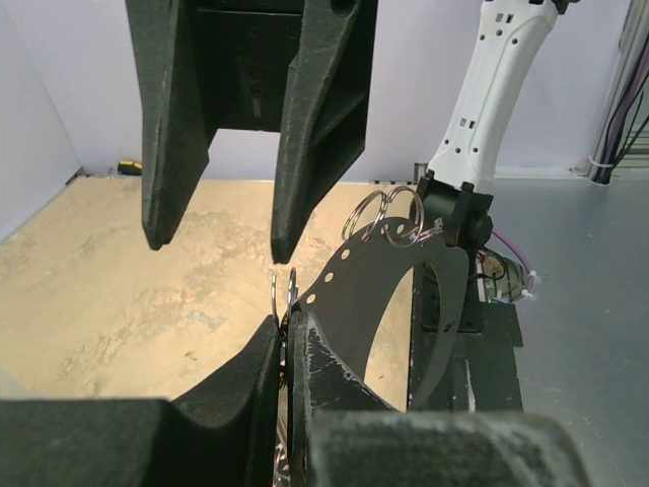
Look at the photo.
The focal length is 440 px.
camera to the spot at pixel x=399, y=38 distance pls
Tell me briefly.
67.9 cm, roughly.
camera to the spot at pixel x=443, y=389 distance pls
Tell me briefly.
46.1 cm, roughly.
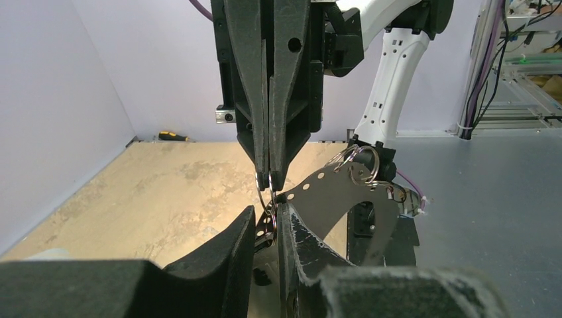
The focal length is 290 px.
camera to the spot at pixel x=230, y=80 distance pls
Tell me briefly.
19.9 cm, roughly.
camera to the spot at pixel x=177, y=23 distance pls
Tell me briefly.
75.1 cm, roughly.
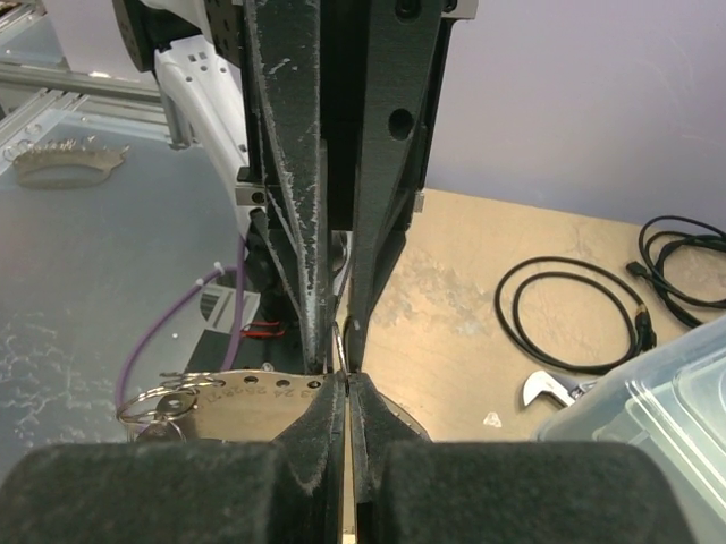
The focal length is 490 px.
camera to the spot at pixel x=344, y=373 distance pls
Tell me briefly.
14.2 cm, roughly.
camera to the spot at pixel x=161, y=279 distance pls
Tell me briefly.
56.9 cm, roughly.
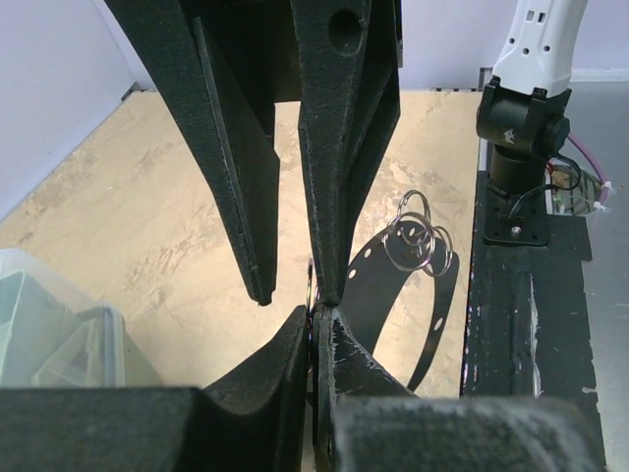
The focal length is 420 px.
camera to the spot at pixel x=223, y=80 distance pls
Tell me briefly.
11.3 cm, roughly.
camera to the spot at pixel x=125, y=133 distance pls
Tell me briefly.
80.8 cm, roughly.
